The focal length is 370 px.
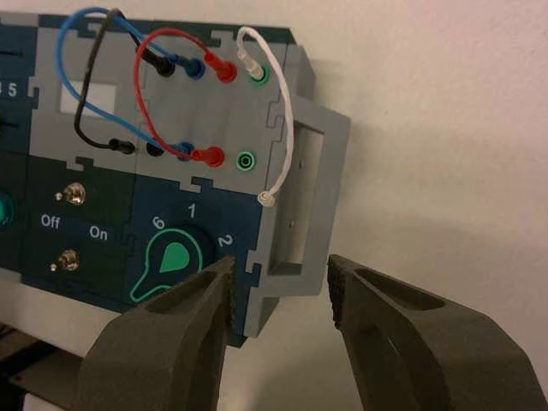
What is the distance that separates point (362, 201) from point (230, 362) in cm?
19.1

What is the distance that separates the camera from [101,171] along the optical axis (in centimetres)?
25.7

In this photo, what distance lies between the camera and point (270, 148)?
8.93 inches

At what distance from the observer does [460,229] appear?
0.281m

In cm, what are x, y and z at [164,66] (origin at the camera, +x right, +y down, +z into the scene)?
(-7.0, -8.9, 23.2)

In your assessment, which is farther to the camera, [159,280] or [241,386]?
[241,386]

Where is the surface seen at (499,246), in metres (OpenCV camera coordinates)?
(0.168, 0.030, 0.275)

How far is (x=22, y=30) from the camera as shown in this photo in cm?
26.3

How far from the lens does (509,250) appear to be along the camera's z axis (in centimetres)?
27.4

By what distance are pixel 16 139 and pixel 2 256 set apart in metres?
0.096

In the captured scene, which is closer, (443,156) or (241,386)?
(443,156)

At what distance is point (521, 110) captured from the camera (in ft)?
0.869

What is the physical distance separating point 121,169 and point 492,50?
0.917 ft

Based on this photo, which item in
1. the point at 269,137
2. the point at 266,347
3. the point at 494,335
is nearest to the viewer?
the point at 494,335

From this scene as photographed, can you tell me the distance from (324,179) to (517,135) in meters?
0.156

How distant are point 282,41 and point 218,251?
0.451 ft

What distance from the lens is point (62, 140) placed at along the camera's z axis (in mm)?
262

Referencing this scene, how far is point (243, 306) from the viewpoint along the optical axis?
0.239 m

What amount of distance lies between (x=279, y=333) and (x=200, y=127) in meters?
0.193

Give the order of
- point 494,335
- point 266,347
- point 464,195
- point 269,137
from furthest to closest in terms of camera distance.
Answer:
point 266,347 → point 464,195 → point 269,137 → point 494,335

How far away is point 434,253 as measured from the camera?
0.286 metres

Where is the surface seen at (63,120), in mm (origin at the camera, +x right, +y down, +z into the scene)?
(-154, -62, 261)

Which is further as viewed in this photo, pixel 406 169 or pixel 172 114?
pixel 406 169
